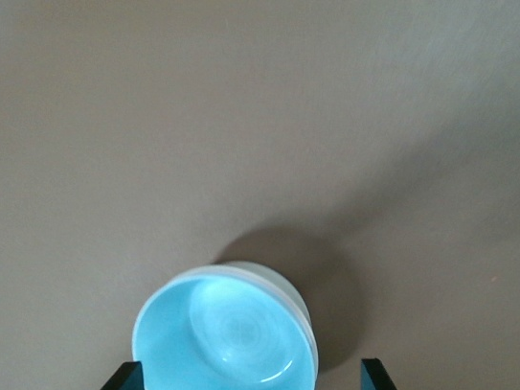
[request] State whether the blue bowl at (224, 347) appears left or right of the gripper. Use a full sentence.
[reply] Measured against the claw, the blue bowl at (224, 347) lies left.
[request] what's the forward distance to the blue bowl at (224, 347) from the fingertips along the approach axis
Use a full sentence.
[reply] The axial distance from the jaws to the blue bowl at (224, 347) is 10.1cm.
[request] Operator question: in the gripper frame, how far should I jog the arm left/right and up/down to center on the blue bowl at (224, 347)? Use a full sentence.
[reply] To line the gripper up with the blue bowl at (224, 347) in its own frame, it should move 2.6cm to the left and 3.6cm down.
